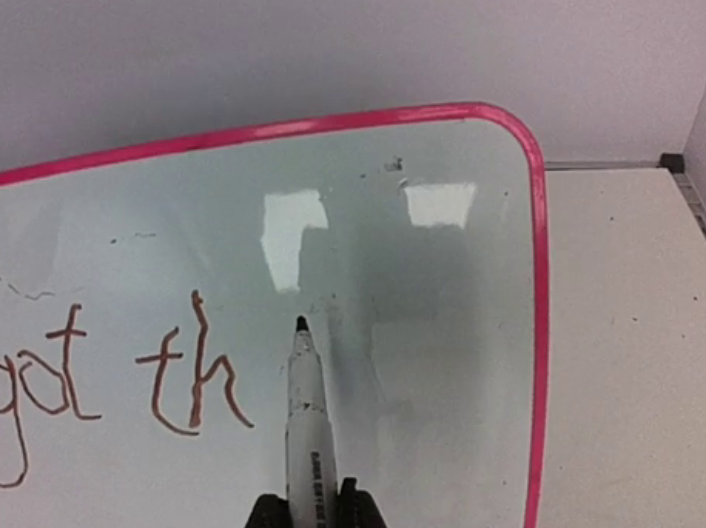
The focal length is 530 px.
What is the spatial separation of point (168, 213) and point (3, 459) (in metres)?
0.170

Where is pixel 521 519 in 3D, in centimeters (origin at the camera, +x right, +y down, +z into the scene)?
(7.9, 11.7, 21.7)

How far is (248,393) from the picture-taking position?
20.7 cm

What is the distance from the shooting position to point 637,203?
51.0 cm

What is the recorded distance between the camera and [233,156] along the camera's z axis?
0.186 metres

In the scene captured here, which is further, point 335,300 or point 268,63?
point 268,63

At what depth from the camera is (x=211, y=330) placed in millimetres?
201

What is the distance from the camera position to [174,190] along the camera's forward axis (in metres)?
0.189

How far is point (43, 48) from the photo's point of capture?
48.7cm

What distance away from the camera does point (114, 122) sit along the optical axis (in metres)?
0.569

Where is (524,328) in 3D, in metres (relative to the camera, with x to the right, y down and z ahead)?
(0.066, 0.025, 0.197)

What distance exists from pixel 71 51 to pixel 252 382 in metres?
0.482

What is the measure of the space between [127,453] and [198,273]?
0.097 m

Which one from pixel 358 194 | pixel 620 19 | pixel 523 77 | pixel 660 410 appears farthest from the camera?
pixel 523 77

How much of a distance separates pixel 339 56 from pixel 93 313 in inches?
15.23

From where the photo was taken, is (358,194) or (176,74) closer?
(358,194)

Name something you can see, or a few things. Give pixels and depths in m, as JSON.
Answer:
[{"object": "white marker", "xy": [309, 456], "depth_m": 0.098}]

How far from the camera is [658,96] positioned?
50.2cm
